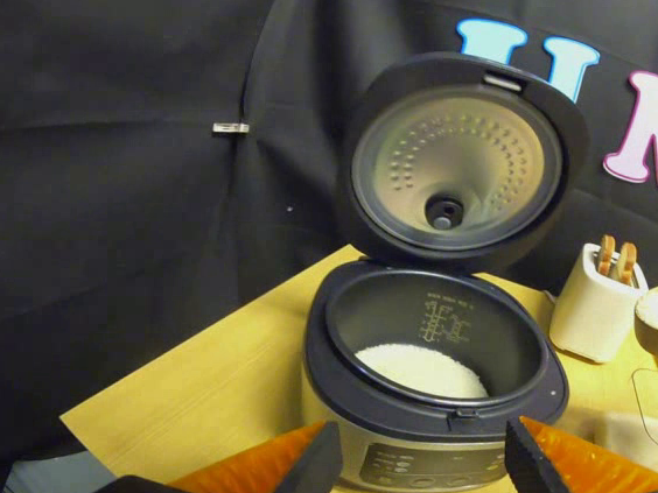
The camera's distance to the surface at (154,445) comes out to 11.7 inches.
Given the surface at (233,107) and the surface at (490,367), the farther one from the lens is the surface at (233,107).
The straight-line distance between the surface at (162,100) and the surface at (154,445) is 28.8 inches.
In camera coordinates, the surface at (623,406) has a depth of 14.5 inches.
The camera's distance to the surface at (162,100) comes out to 27.9 inches.
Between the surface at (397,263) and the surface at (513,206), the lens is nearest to the surface at (513,206).
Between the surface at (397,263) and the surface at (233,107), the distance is 29.0 inches.
